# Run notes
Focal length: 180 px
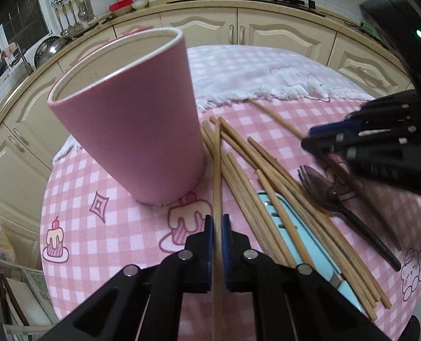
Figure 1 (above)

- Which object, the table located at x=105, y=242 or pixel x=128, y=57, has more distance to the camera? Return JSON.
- {"result": "table located at x=105, y=242"}
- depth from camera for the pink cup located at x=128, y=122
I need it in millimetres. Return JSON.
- {"result_mm": 66}
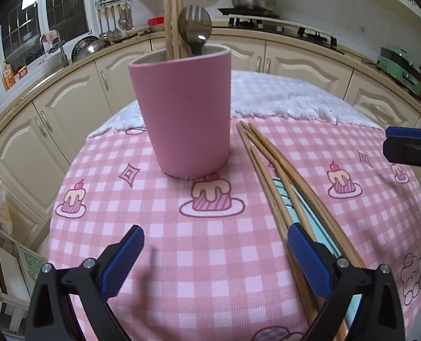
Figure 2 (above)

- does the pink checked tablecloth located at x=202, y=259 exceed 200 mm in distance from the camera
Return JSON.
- {"result": false}
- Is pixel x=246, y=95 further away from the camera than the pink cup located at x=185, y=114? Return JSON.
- {"result": true}
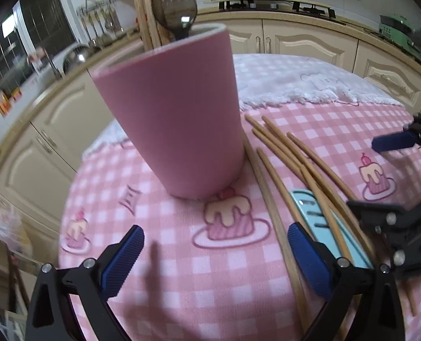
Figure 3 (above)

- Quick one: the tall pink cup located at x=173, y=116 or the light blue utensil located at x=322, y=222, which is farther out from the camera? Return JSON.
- {"result": "light blue utensil"}
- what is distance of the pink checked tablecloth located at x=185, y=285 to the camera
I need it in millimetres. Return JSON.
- {"result_mm": 99}
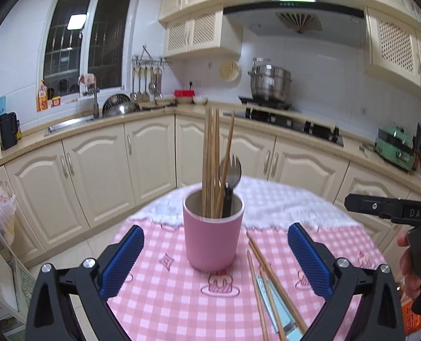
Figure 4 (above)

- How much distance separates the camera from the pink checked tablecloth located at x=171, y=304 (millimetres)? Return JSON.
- {"result_mm": 180}
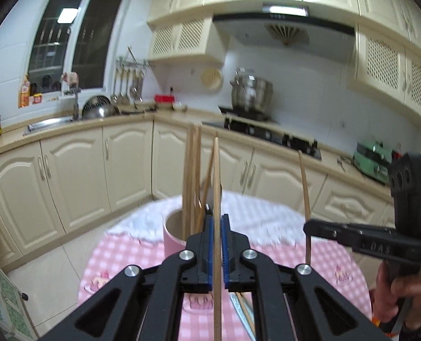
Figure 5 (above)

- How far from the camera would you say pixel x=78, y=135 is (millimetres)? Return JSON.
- {"result_mm": 801}
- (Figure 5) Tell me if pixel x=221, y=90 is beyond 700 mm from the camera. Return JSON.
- {"result": true}
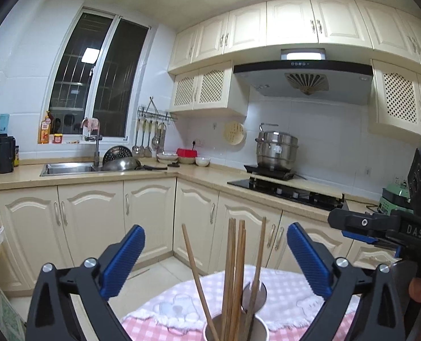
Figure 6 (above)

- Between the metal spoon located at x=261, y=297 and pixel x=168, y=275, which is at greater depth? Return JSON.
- {"result": "pixel x=168, y=275"}
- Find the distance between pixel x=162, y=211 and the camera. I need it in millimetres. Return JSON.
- {"result_mm": 1256}
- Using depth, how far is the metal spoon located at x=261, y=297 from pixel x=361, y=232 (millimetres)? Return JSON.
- {"result_mm": 146}
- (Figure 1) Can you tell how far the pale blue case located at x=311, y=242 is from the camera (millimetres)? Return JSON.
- {"result_mm": 107}
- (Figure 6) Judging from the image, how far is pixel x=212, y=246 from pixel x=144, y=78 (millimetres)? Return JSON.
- {"result_mm": 1615}
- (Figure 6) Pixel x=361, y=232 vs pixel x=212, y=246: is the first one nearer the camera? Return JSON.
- {"result": true}
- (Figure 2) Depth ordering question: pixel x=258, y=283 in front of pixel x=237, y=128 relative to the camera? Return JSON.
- {"result": true}
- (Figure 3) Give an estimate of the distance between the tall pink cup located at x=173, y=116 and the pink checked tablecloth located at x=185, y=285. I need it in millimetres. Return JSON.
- {"result_mm": 104}
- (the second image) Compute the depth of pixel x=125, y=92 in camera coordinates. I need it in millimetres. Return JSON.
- {"result_mm": 1006}
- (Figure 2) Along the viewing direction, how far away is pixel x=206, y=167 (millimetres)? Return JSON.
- {"result_mm": 162}
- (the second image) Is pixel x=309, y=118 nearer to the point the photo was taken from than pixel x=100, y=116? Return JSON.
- {"result": true}
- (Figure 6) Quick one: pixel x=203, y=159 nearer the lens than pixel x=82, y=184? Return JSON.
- {"result": false}
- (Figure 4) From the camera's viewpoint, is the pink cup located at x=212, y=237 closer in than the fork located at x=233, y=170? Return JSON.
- {"result": true}
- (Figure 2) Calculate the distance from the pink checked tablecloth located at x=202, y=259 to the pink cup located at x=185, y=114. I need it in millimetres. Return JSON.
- {"result_mm": 105}
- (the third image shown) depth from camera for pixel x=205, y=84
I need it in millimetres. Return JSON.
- {"result_mm": 71}
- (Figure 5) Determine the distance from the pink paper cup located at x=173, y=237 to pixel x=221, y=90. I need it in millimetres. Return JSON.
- {"result_mm": 1554}
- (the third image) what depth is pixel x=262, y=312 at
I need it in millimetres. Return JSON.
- {"result_mm": 79}
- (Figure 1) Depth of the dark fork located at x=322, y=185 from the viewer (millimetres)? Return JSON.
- {"result_mm": 127}
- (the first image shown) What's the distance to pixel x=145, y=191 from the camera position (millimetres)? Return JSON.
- {"result_mm": 117}
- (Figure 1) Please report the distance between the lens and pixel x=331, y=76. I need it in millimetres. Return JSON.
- {"result_mm": 229}
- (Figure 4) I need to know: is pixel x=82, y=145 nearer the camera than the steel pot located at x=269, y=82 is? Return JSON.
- {"result": true}
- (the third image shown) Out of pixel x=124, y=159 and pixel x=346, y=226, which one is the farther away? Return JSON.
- {"result": "pixel x=124, y=159"}
